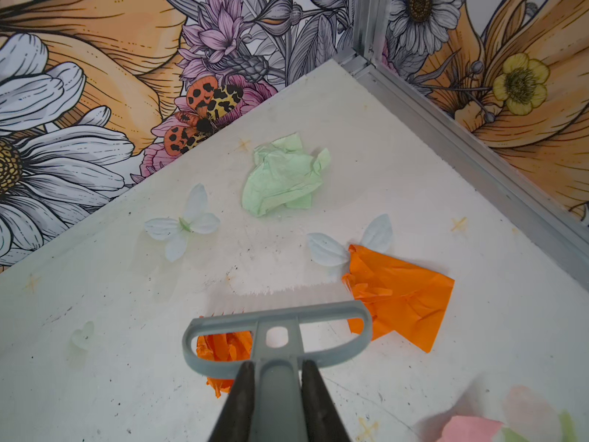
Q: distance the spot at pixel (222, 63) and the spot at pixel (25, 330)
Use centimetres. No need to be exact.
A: 45cm or so.
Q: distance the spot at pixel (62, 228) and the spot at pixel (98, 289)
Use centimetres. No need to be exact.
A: 15cm or so.
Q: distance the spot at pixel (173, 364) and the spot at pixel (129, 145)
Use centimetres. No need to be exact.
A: 29cm or so.
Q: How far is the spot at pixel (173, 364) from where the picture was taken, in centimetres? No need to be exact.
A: The camera is 28cm from the spot at pixel (173, 364).
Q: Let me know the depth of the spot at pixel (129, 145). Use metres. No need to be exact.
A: It's about 0.36m away.
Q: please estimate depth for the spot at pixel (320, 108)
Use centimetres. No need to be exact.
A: About 39cm from the camera.
